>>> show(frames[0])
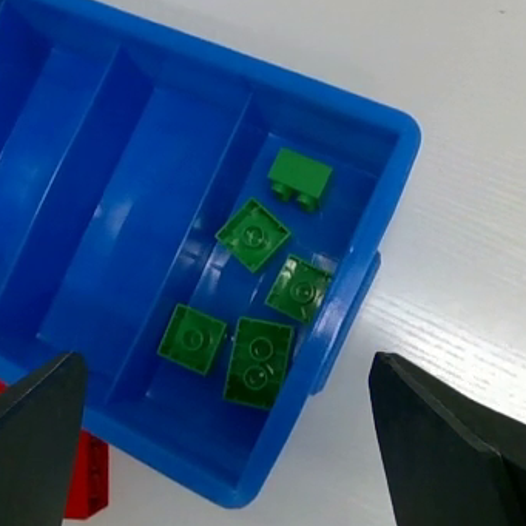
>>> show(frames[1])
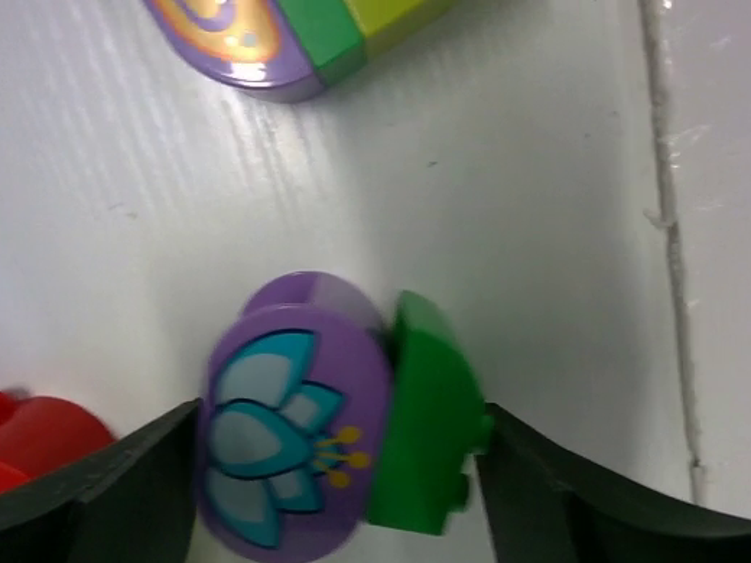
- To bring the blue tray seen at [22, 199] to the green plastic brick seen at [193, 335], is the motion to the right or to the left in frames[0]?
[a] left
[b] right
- [b]
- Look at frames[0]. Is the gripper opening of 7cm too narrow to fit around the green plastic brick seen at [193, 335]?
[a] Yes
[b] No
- [b]
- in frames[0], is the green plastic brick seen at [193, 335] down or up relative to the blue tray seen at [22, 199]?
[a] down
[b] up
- [a]
